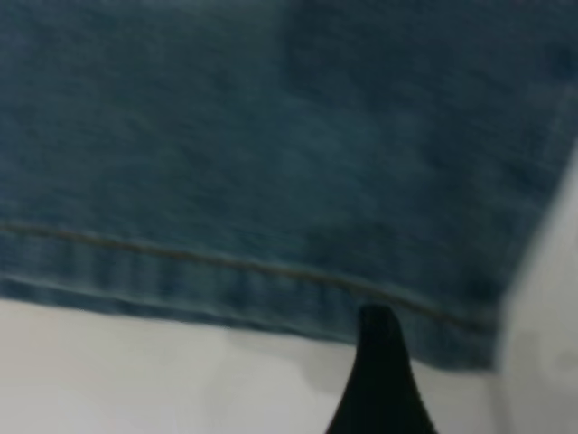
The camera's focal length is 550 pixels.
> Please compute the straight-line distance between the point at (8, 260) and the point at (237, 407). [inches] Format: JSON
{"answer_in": 3}
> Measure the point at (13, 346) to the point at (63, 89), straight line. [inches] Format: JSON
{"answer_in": 3}
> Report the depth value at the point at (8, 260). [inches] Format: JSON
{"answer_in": 7}
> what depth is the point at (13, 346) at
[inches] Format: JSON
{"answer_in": 7}
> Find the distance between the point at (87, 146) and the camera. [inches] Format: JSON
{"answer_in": 6}
